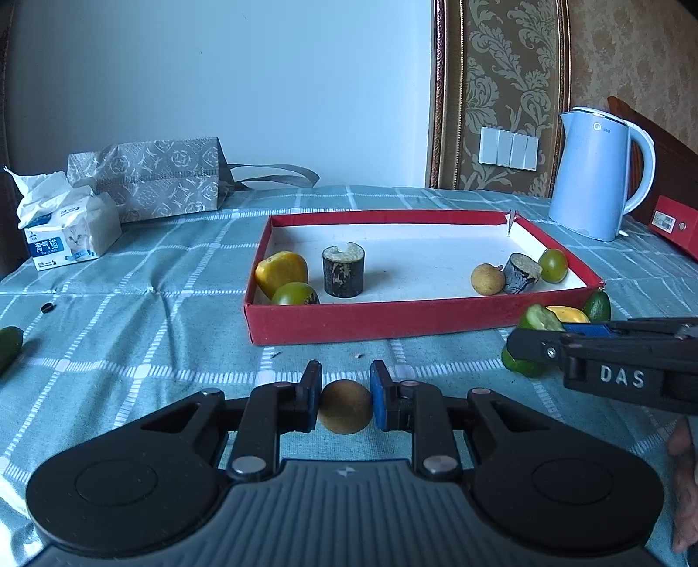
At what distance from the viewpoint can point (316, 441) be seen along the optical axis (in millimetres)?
159

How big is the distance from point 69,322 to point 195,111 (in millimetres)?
621

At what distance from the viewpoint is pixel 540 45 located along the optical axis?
53.4 cm

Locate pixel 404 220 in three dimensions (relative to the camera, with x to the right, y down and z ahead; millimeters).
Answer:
(71, -85, 383)

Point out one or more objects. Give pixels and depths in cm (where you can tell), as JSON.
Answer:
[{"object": "red tray", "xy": [393, 316], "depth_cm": 21.5}, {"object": "small round brown fruit", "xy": [346, 407], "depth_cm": 12.1}, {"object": "red box", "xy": [674, 227]}]

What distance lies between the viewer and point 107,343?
209 millimetres

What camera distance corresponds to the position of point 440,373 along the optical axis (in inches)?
8.01

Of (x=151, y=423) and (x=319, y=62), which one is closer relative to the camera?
(x=151, y=423)

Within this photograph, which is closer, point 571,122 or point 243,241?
point 243,241

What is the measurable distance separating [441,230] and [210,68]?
65.8cm

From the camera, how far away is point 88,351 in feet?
0.657

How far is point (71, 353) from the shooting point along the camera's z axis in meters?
0.196

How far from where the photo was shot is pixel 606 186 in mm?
416

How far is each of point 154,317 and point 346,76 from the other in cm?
66.5

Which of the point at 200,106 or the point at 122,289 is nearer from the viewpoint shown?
the point at 122,289

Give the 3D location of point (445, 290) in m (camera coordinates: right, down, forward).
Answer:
(0.090, 0.000, 0.288)

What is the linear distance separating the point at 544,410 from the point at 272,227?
322 mm

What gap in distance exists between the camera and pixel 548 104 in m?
0.618
